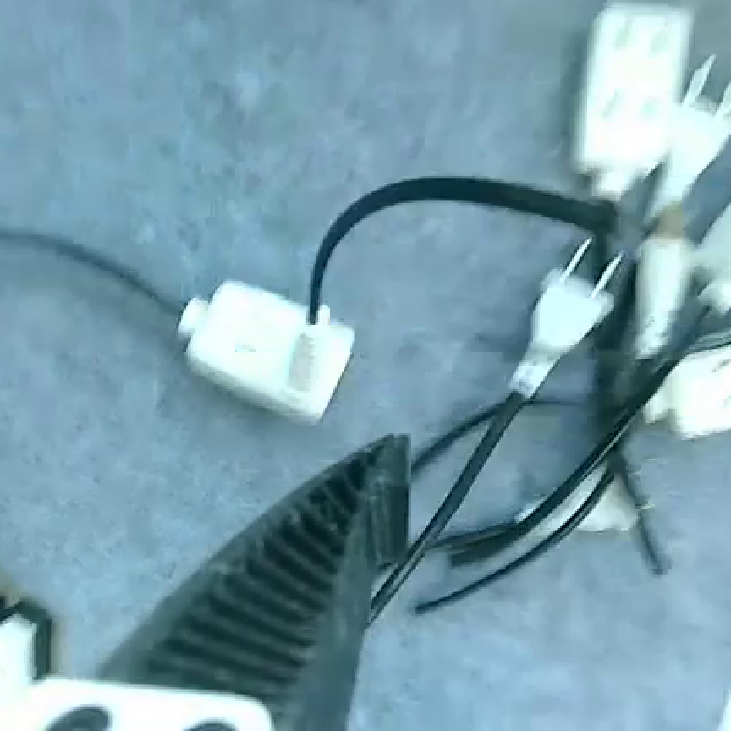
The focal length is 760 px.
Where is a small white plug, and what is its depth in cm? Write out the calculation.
Location: (638, 54)
Edges: (612, 199), (646, 3)
Apparent size = sqrt((646 - 612)**2 + (199 - 3)**2) = 199 px
Actual size ~ 6.1 cm
Depth = focal length * actual size / apparent size = 760 * 6.1 / 199 = 23.3 cm
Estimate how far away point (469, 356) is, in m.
0.27
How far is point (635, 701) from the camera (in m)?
0.28
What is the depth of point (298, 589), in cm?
9.3
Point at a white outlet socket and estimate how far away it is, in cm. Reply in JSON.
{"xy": [728, 388], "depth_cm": 25.0}
